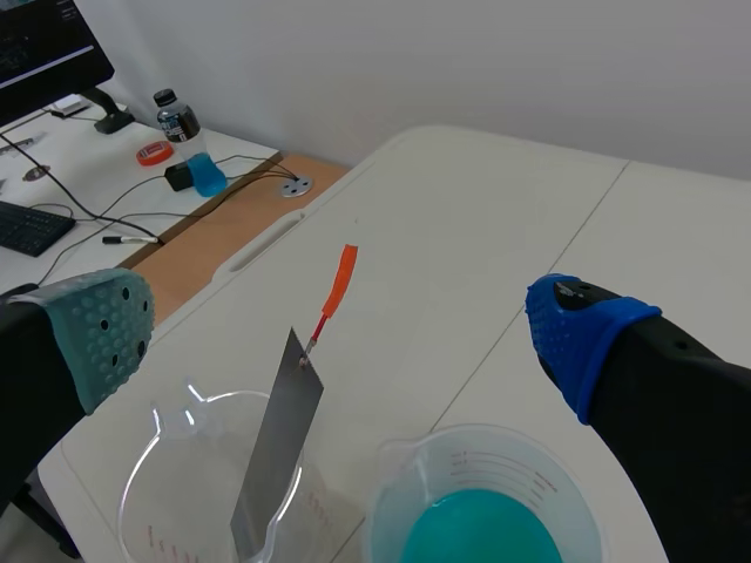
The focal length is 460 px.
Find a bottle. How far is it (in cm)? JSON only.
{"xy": [178, 122], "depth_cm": 87.7}
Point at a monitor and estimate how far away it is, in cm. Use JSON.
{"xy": [53, 59], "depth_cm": 109.5}
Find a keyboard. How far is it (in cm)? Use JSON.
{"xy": [29, 231], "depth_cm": 101.0}
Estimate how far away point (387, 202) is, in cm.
49.7
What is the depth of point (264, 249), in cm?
49.8
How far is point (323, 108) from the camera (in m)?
0.90
